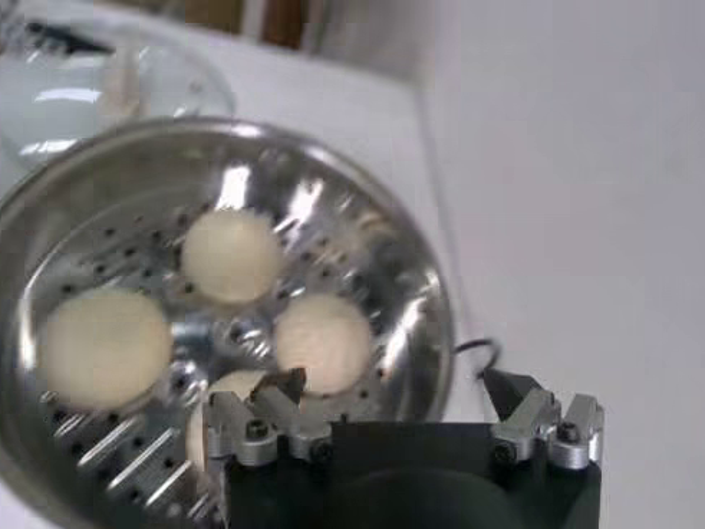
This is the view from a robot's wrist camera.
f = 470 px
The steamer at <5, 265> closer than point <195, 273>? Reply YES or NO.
YES
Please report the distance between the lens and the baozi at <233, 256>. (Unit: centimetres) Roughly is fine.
It's 35 cm away.
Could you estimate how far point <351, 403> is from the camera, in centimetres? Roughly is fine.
That's 36 cm.
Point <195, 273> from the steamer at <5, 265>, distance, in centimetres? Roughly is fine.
Looks like 11 cm.
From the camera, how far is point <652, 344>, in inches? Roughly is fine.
14 in from the camera.
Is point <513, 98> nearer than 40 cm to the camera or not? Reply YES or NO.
NO
